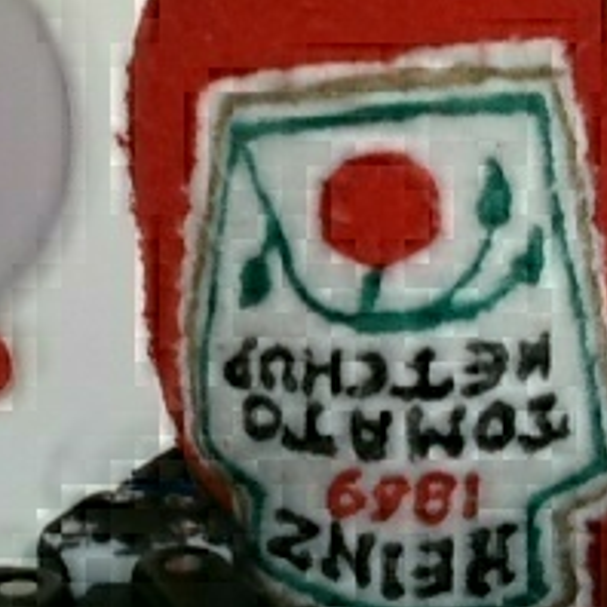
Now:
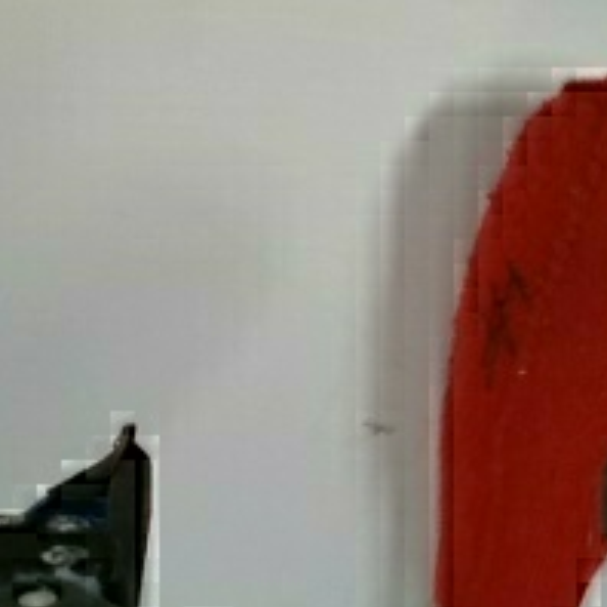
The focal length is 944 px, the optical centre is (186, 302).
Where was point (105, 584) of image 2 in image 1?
on the gripper
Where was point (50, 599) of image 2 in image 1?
on the gripper
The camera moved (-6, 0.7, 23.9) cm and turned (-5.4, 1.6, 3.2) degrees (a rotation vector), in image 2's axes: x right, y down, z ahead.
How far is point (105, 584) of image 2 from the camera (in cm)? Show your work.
Match in image 1: it moves with the camera, so can't triangulate
Depth ≈ 11.2 cm
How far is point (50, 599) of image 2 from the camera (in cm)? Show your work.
Match in image 1: it moves with the camera, so can't triangulate
Depth ≈ 10.0 cm
